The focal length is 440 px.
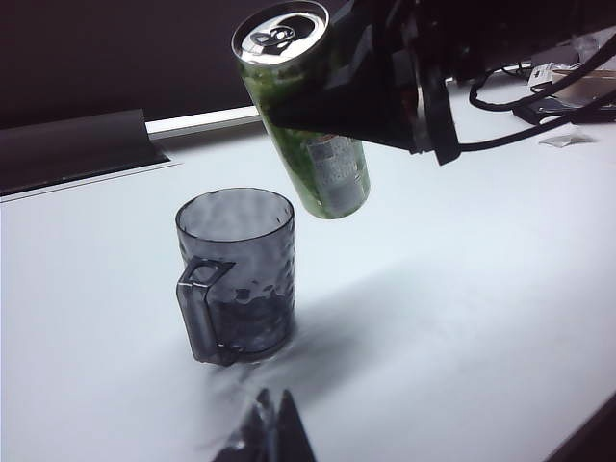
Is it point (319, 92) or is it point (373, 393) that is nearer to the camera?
point (319, 92)

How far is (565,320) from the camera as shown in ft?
1.092

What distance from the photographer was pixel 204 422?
259 mm

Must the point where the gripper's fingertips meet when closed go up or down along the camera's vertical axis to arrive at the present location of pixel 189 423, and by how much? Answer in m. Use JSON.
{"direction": "down", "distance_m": 0.074}

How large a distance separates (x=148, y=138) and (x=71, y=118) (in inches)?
4.10

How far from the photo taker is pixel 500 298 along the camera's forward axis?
35.5 centimetres

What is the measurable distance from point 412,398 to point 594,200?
38.2 centimetres

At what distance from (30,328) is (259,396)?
18.8 cm

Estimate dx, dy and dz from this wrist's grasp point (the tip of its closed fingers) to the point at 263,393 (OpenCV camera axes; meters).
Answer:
(-0.024, 0.064, 0.181)

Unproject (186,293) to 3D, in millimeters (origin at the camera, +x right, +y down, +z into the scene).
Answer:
(-71, 33, 240)

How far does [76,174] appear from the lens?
0.576m

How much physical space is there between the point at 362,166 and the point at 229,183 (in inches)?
11.79

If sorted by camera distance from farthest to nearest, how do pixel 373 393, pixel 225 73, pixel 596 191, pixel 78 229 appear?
pixel 225 73 > pixel 596 191 > pixel 78 229 > pixel 373 393

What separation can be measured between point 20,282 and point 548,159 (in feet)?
2.148

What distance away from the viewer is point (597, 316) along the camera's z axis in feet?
1.106

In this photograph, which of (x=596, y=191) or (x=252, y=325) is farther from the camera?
(x=596, y=191)

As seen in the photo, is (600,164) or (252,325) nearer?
(252,325)

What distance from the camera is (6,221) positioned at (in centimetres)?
47.0

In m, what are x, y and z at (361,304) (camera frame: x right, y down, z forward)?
(0.036, 0.058, 0.350)

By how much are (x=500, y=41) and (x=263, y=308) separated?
19.5 centimetres

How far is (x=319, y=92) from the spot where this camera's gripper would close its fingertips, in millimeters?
165

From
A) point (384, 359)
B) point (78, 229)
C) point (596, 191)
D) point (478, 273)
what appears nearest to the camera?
point (384, 359)

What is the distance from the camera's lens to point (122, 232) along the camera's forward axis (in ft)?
1.477

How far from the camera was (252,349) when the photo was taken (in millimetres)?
296

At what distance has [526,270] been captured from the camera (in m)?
0.389

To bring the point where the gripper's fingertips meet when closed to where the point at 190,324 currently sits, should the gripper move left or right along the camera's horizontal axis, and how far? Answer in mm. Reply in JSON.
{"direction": "left", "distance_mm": 64}

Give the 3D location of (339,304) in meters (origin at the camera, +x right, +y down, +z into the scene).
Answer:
(0.019, 0.058, 0.350)
